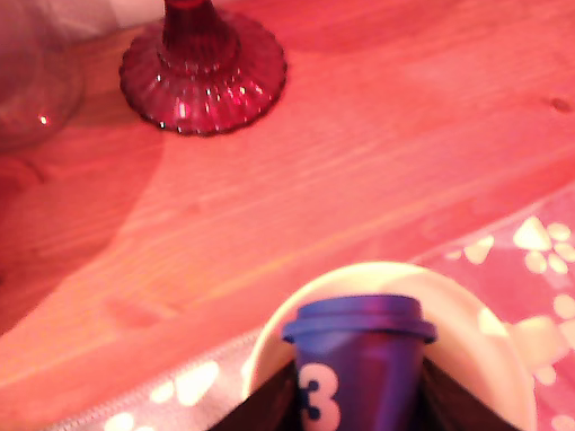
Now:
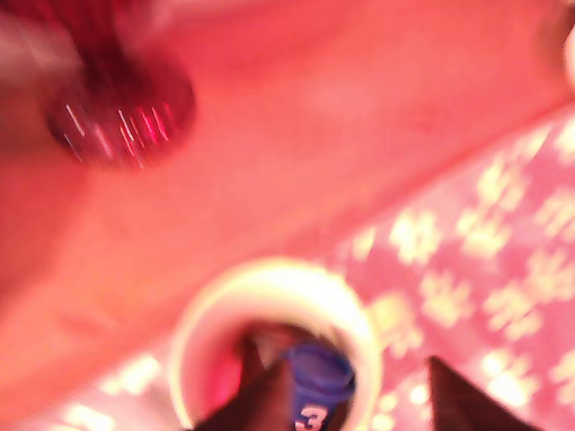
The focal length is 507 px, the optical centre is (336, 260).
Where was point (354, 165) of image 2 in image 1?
[470, 150]
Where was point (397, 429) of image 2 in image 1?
out of view
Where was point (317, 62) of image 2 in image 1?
[429, 31]
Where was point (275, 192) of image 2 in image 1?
[372, 176]
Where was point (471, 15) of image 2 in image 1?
out of view
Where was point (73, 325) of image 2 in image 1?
[125, 314]
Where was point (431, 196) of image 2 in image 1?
[568, 194]
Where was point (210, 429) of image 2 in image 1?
on the gripper
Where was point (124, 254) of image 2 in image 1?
[191, 235]
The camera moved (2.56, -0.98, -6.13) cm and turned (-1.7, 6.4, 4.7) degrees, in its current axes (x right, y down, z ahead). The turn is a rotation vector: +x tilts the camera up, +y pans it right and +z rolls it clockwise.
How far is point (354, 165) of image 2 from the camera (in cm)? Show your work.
Match in image 1: (470, 150)
Lens distortion: small
Without the rotation = (470, 150) rotated by (1.7, -6.4, -4.7) degrees = (402, 129)
Parallax in x = 402 - 354 = 48 px
Pixels from centre = 402 - 336 = 66 px
Depth = (focal length * move right - pixels from centre * move ahead) / parallax = (507 * 2.56 - 66 * (-6.13)) / 48 = (1297.92 - (-404.58)) / 48 = 1702.5 / 48 = 35.5 cm
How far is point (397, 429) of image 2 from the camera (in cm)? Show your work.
Match in image 1: out of view, so can't triangulate
Depth: about 28.4 cm
